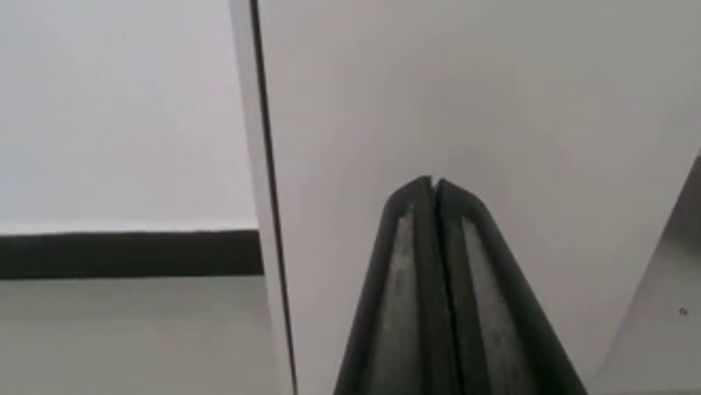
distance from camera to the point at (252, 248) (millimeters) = 628
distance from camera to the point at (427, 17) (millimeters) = 264
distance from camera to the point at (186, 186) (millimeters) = 590
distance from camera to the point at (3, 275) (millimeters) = 631
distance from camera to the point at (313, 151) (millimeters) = 302
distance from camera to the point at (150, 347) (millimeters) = 601
